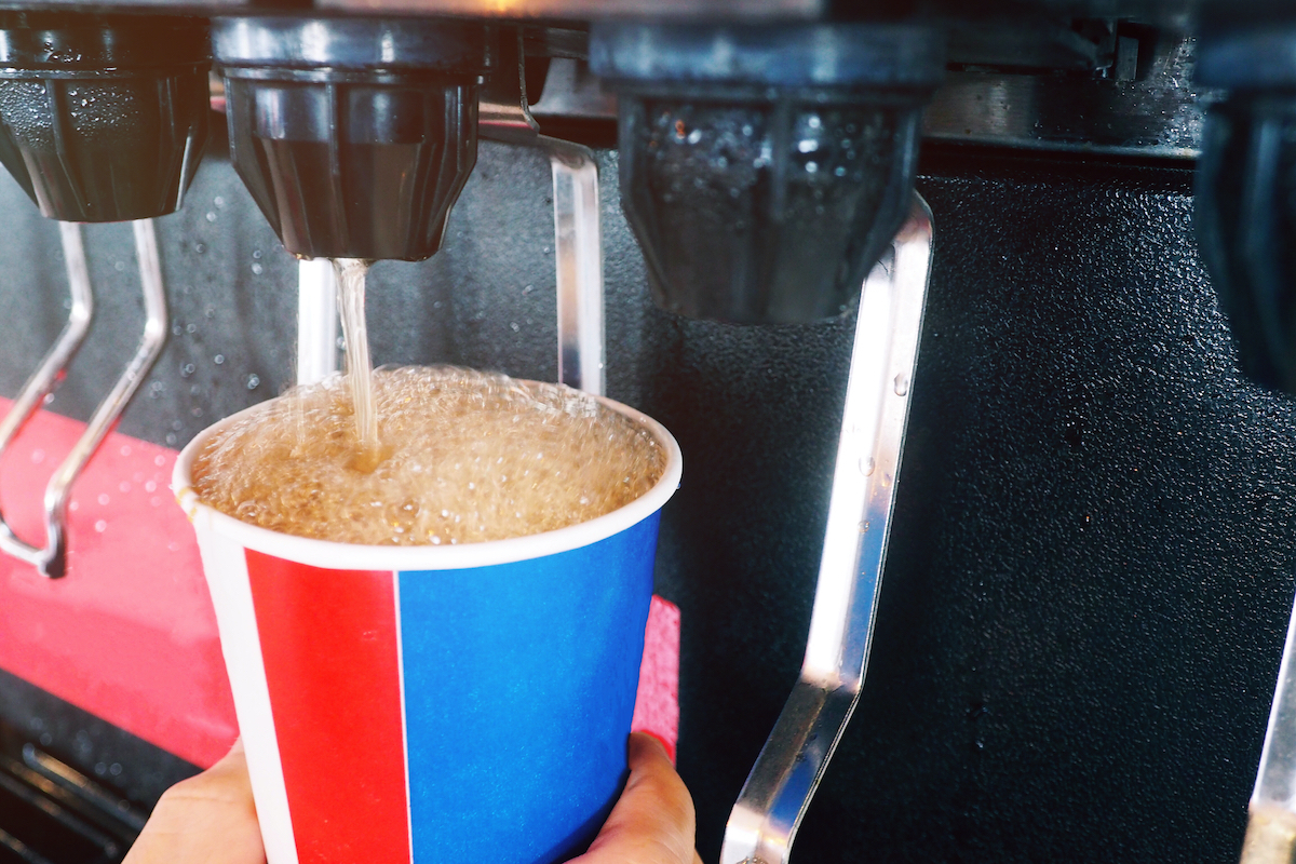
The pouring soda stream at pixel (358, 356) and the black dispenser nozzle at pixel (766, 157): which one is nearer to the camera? black dispenser nozzle
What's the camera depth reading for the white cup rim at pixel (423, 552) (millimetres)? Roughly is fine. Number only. 268
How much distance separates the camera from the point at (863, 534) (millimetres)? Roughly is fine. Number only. 295
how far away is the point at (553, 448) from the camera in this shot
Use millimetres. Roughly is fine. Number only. 308
